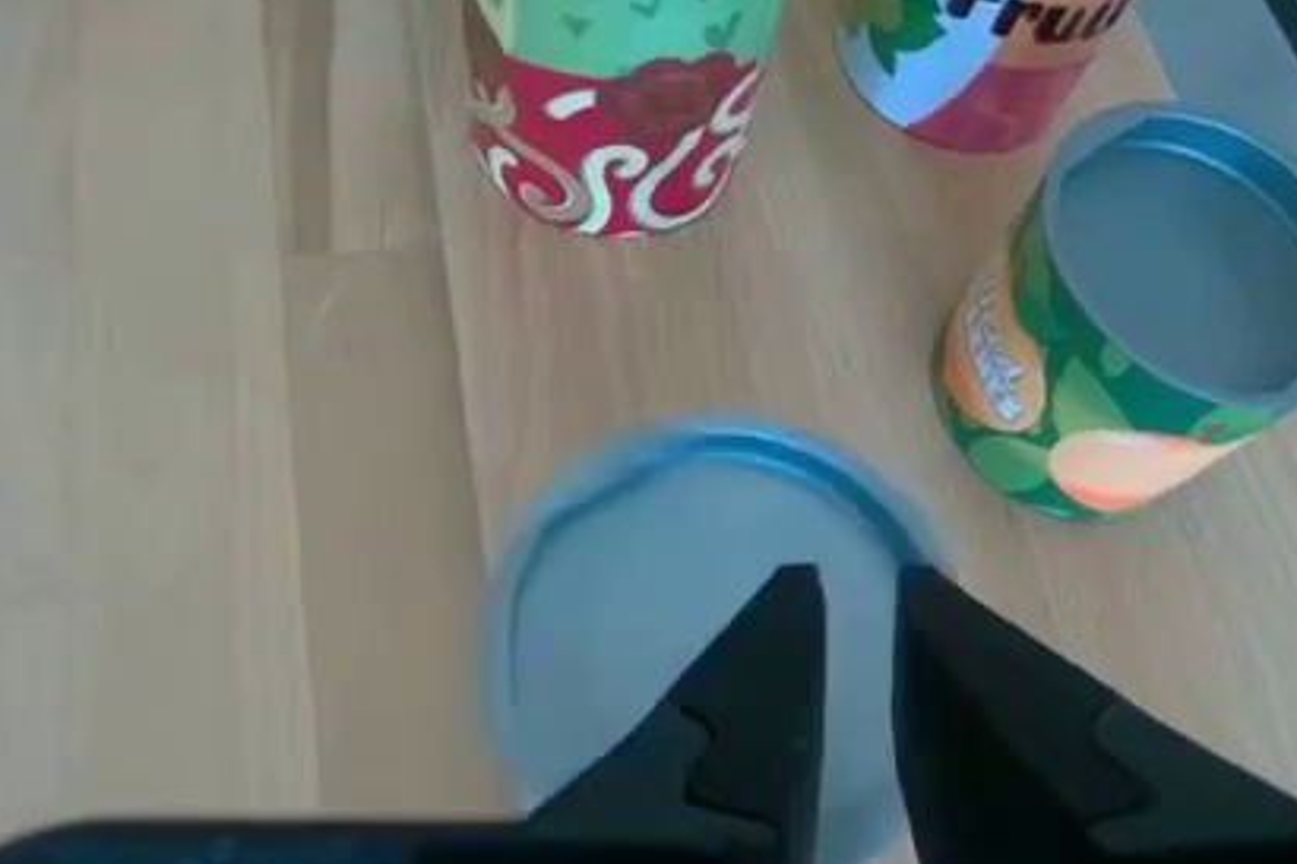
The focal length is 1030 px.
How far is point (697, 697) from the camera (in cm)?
7.7
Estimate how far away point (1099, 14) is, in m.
0.224
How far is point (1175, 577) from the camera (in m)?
0.219
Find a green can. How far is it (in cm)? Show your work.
Position in the image: (1153, 324)
Opposite edges: (1044, 176), (1226, 453)
Size in pixels = √((1226 − 1044)² + (453 − 176)²) = 331 px
Physical size ≈ 6.0 cm
Distance from the camera = focal length × physical size / size in pixels = 1030 × 6.0 / 331 = 18.7 cm
